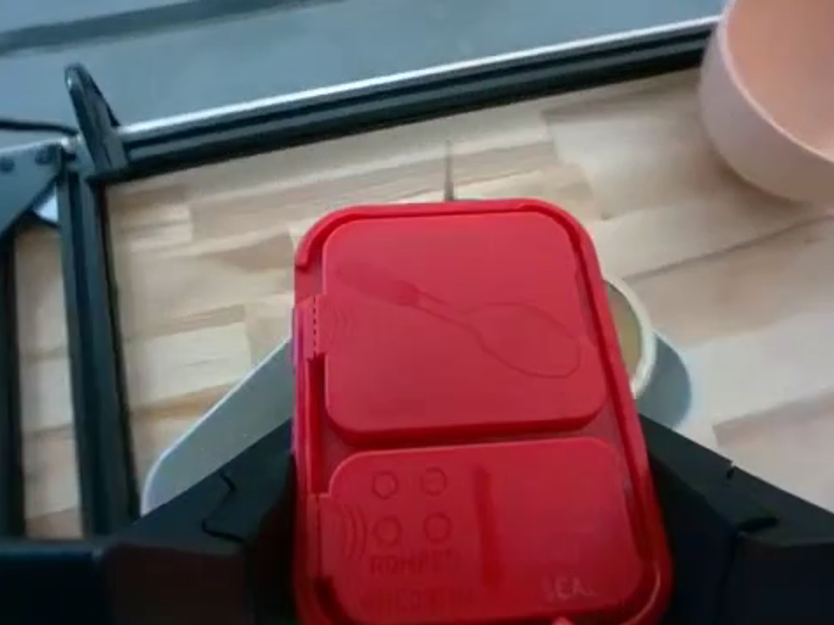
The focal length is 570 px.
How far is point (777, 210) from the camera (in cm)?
35.3
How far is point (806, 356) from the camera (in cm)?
32.0
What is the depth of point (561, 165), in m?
0.36
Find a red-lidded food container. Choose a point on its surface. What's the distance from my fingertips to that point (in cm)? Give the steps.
Where the fingertips would meet: pixel (455, 419), depth ~ 11.0 cm
Red-lidded food container: pixel (477, 510), depth ~ 6.9 cm
Ahead = object depth - fingertip depth = 6.9 - 11.0 = -4.1 cm
Right of the fingertips ~ -0.1 cm
Down from the fingertips ~ 0.4 cm
Total distance = sqrt(ahead**2 + right**2 + down**2) = sqrt((-4.1)**2 + (-0.1)**2 + 0.4**2) = 4.1 cm
